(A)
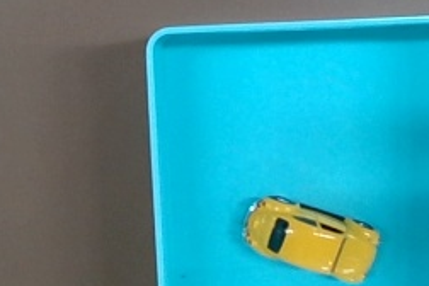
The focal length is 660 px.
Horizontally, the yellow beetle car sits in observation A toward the right.
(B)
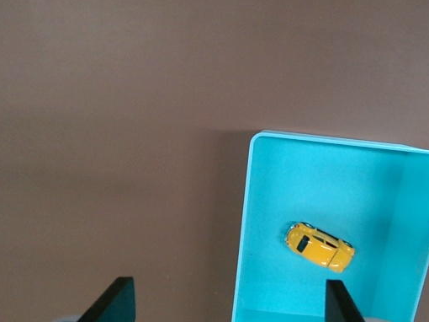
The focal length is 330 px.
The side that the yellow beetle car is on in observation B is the right.
